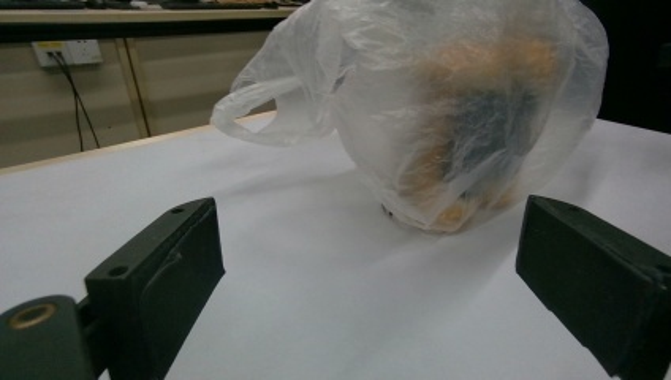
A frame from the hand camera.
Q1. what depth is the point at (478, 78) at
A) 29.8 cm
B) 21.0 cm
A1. B

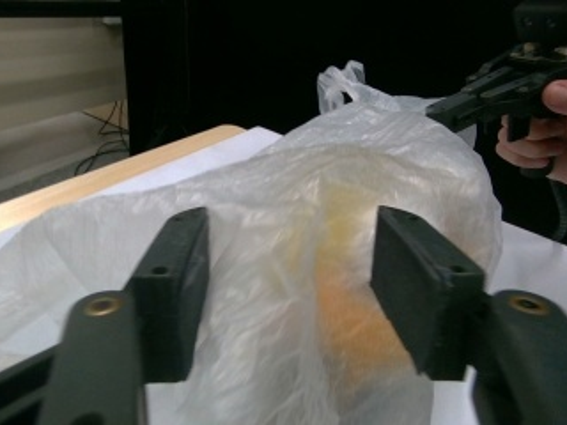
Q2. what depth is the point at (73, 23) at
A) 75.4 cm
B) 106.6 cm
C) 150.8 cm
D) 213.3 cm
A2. C

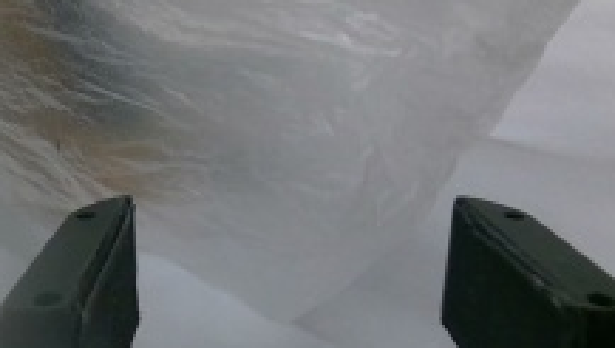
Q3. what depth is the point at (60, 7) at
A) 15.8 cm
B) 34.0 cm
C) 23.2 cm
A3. A

